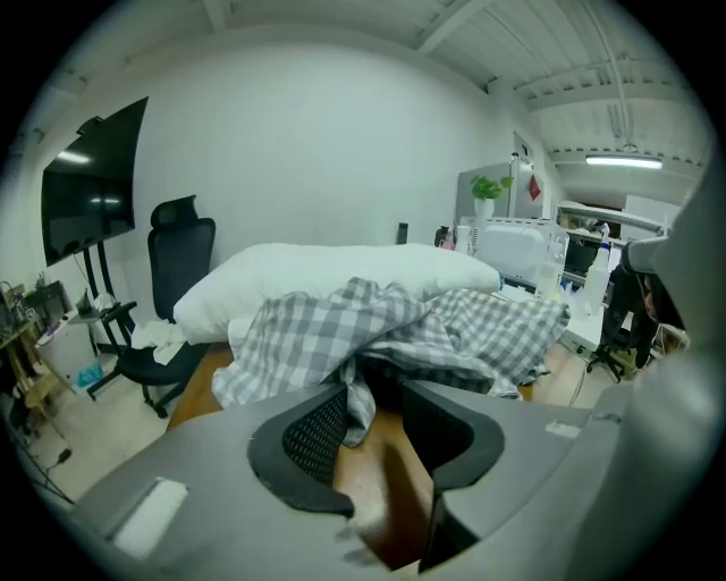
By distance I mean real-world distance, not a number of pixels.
distance pixel (343, 331) to pixel (376, 179): 1207mm
dist pixel (313, 283) to pixel (458, 283): 266mm
measured depth of pixel (343, 331): 106mm
depth reading for pixel (376, 179): 1019mm
